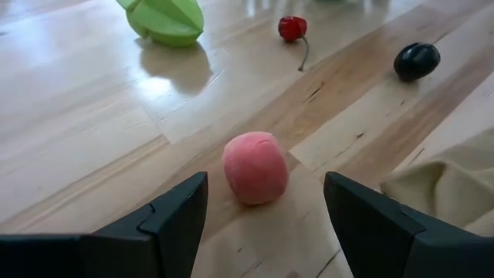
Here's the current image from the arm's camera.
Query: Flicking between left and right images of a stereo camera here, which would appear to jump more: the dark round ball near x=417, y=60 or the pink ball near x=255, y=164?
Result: the pink ball
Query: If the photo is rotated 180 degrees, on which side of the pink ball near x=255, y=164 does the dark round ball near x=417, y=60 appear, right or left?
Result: left
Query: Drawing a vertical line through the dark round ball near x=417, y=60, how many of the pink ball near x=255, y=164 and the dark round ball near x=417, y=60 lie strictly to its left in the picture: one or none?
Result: one
